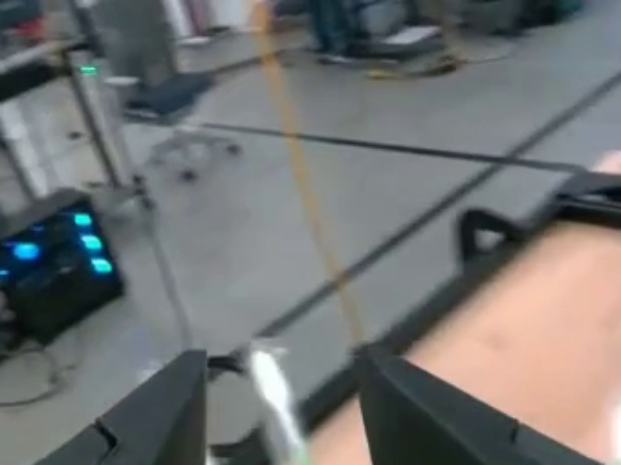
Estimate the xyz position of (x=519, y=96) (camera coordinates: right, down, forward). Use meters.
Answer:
(1.103, -0.729, 3.422)

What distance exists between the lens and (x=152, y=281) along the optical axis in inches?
98.55

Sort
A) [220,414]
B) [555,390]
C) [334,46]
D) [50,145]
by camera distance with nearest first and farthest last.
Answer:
[555,390] → [220,414] → [50,145] → [334,46]

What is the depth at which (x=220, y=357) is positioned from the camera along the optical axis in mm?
1683

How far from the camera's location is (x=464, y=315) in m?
0.58

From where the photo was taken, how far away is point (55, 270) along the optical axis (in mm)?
2250

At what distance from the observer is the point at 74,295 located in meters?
2.31

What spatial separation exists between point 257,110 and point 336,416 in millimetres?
3985

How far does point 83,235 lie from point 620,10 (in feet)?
12.78

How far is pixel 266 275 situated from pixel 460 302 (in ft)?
5.89

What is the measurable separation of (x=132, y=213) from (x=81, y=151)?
0.45m

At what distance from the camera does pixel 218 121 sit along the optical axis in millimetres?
4317

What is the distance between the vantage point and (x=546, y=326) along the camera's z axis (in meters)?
0.54

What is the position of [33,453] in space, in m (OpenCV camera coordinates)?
(-0.858, 0.686, 1.706)

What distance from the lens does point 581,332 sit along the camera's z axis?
529 millimetres

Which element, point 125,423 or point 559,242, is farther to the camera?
point 559,242

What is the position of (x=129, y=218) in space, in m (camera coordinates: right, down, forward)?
(-1.005, -0.077, 3.182)

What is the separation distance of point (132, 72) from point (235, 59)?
2102 mm

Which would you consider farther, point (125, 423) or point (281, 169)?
point (281, 169)

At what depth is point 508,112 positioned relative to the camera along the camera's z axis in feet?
10.66

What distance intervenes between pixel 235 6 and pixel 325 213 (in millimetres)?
3417

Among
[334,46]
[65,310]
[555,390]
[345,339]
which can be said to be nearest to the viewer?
[555,390]

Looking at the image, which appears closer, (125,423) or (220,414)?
(125,423)
